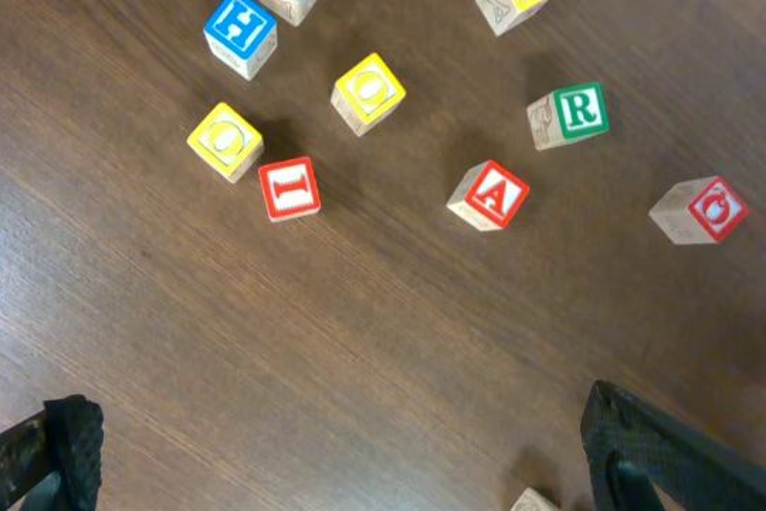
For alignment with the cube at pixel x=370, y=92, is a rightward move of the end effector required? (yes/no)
yes
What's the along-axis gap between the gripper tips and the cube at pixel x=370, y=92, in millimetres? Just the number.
205
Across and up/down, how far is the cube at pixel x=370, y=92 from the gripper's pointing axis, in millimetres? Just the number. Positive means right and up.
24, 40
